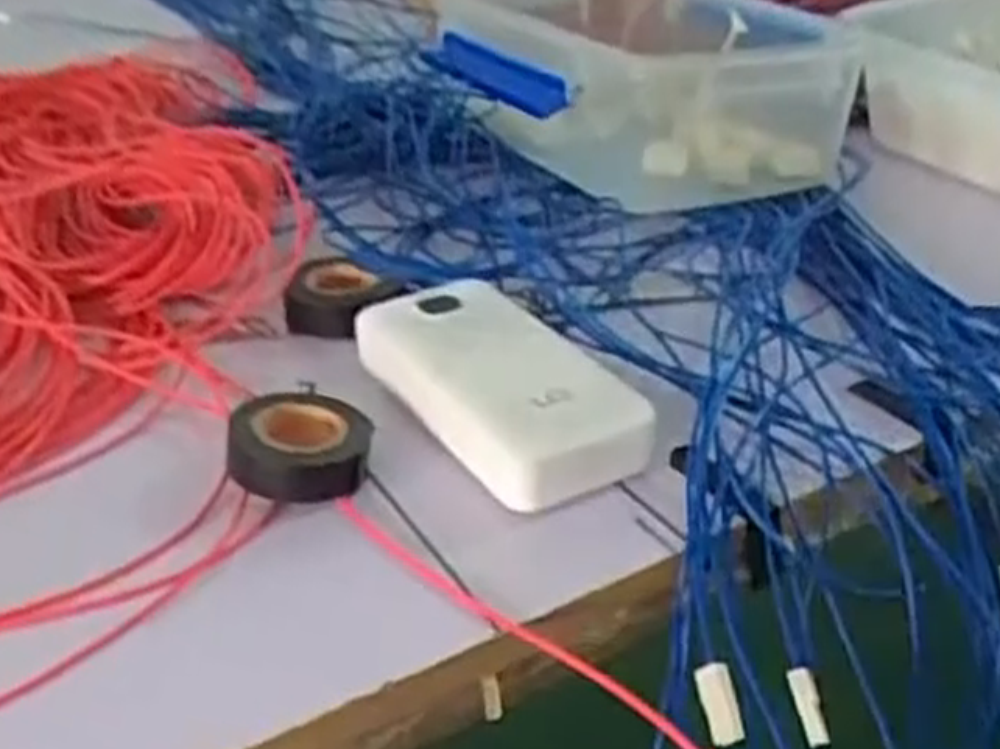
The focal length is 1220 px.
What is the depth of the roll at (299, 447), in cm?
48.9
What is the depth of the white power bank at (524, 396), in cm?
51.5
